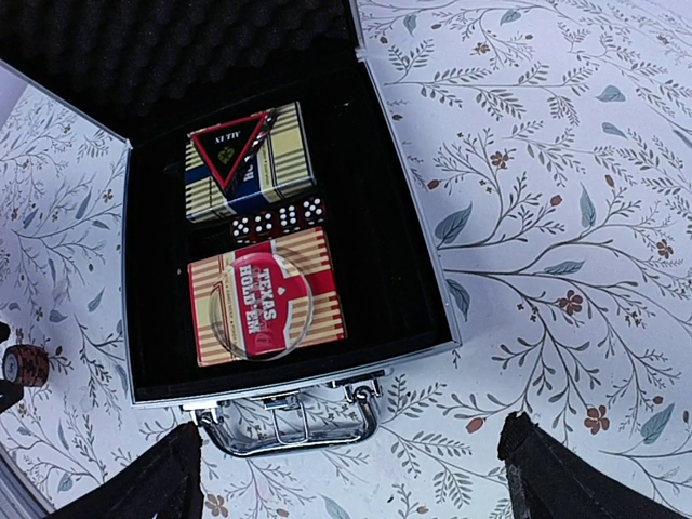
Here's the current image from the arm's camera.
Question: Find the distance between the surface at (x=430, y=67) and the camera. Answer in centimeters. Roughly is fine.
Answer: 26 centimeters

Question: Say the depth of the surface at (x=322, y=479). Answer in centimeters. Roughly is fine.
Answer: 19 centimeters

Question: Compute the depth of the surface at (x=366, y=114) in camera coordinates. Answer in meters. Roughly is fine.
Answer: 0.24 meters

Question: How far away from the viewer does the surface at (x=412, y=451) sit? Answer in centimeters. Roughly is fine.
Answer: 19 centimeters

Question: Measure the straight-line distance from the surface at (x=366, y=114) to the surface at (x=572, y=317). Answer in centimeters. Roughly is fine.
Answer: 19 centimeters

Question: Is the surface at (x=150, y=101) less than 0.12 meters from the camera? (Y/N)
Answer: N

